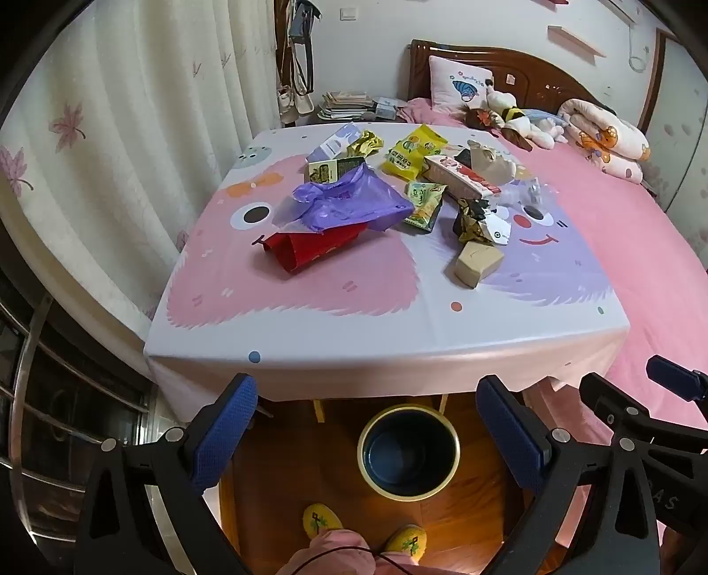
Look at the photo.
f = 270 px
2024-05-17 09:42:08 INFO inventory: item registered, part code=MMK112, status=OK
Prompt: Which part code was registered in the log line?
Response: The part code is MMK112.

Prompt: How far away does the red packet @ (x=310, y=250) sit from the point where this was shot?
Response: 27.6 cm.

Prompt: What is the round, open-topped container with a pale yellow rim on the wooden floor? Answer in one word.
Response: Bucket

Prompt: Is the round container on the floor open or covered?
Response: It is open, with no lid on top.

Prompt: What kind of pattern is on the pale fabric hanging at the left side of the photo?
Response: It has a pattern of scattered pinkish-purple flowers or leaves.

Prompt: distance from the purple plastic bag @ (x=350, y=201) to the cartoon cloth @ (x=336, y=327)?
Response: 14.2 cm.

